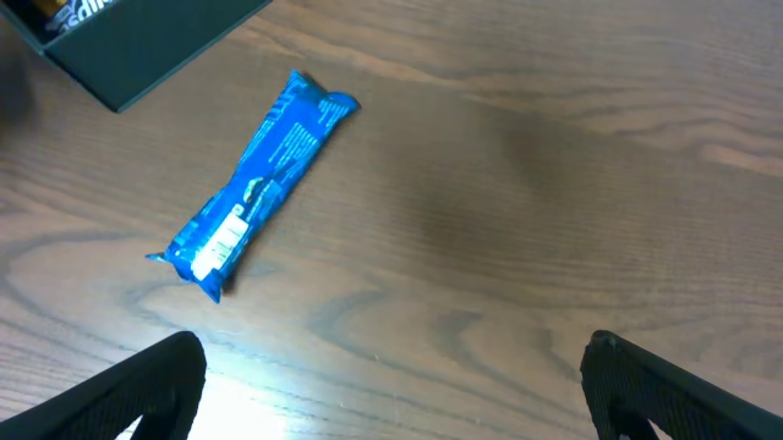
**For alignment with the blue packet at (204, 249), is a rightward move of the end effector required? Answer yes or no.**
no

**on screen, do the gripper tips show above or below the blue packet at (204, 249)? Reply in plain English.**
In the photo, the gripper tips are below the blue packet at (204, 249).

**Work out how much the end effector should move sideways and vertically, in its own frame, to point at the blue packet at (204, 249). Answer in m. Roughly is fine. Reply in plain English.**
Move 0.12 metres left and 0.06 metres down.

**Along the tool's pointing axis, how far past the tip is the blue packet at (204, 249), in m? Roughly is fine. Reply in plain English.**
0.16 metres forward.

